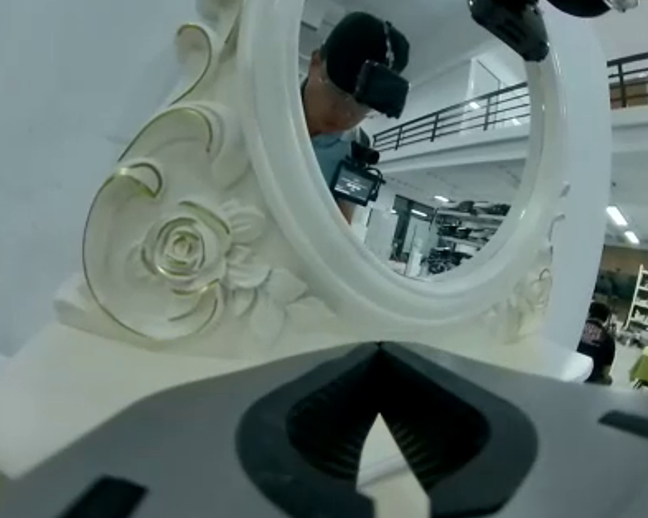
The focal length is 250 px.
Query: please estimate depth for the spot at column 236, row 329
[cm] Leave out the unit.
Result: 20.8
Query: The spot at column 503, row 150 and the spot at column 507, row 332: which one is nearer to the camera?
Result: spot at column 507, row 332
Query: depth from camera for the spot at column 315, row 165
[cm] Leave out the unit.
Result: 18.4
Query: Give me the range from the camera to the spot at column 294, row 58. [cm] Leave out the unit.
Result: 15.5
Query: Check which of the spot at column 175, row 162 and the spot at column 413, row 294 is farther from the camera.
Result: spot at column 413, row 294
